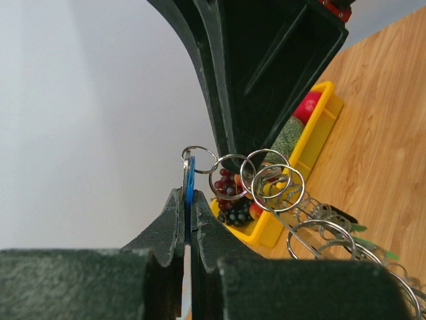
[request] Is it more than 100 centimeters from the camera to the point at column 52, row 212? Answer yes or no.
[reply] no
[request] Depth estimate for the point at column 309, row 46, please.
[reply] That's 14.2 centimeters.
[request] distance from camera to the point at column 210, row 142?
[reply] Somewhere near 80.6 centimeters.
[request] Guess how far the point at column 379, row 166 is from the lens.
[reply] Its depth is about 47.5 centimeters.
